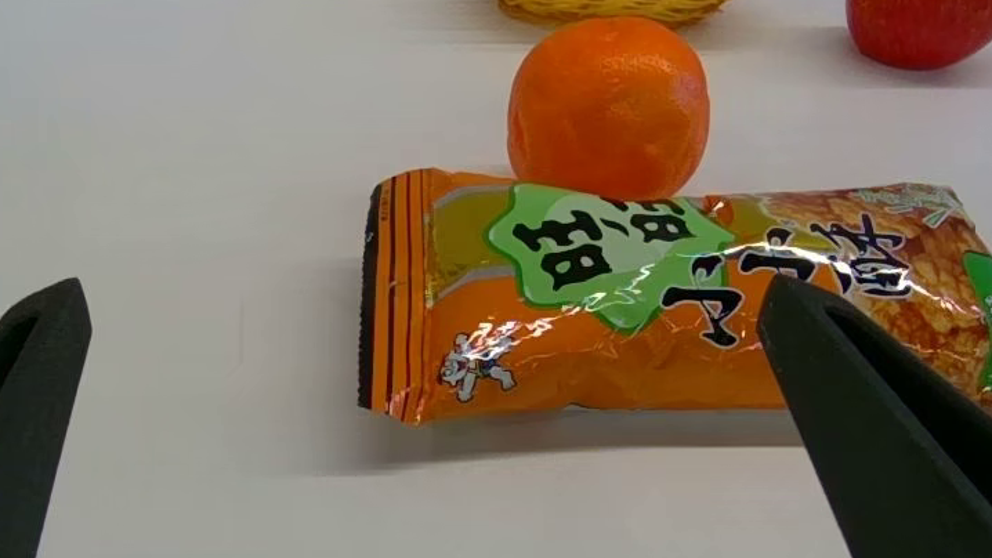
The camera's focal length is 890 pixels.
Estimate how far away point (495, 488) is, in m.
0.26
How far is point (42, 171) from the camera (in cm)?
39.2
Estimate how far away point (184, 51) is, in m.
0.49
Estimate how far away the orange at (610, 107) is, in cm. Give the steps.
True span ≈ 7.2 cm
Edge pixels: (509, 107), (709, 107)
Span in the image = 709 - 509 = 200 px
Distance = focal length · true span / span in the image = 890 · 7.2 / 200 = 32.0 cm
